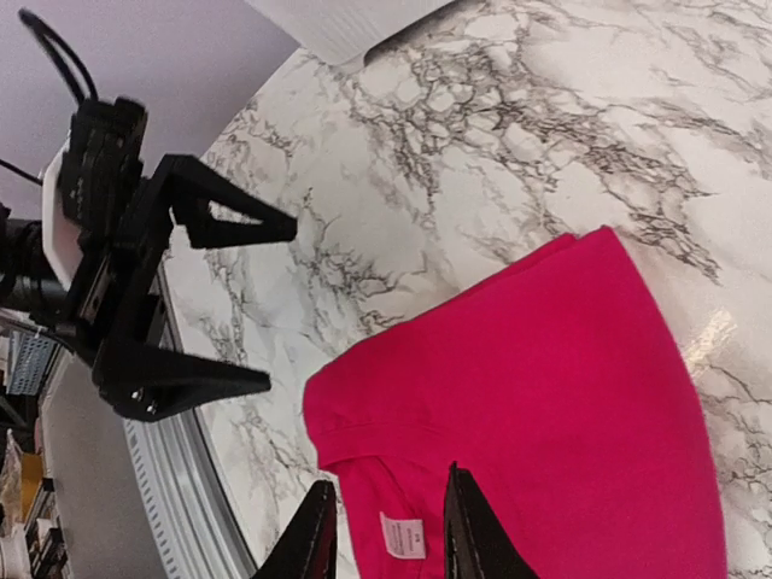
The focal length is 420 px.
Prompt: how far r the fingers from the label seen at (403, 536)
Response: 14.8 cm

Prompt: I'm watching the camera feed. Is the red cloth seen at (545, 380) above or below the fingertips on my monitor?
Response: above

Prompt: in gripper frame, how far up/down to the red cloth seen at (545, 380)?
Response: 4.0 cm down

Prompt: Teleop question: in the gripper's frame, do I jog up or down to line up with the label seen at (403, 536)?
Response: down

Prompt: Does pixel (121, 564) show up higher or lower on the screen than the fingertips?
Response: lower

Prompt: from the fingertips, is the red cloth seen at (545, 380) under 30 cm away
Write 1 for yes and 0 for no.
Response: 1

